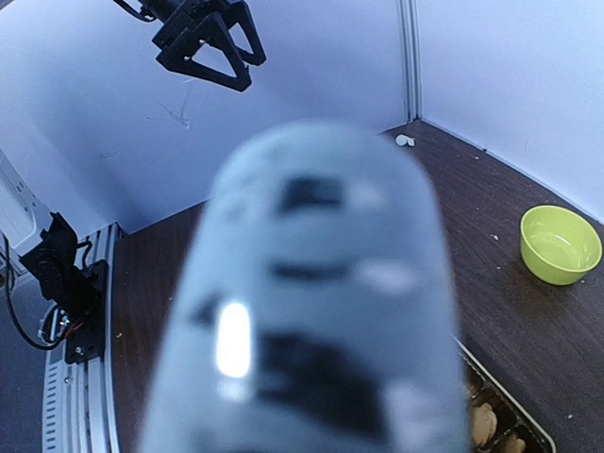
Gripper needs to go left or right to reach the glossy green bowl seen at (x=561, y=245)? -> Right.
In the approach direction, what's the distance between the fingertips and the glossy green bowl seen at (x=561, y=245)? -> 226 mm.
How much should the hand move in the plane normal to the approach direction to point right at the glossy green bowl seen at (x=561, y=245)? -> Right: 330 mm, down: 70 mm.
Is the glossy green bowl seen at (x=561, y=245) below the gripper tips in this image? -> No.
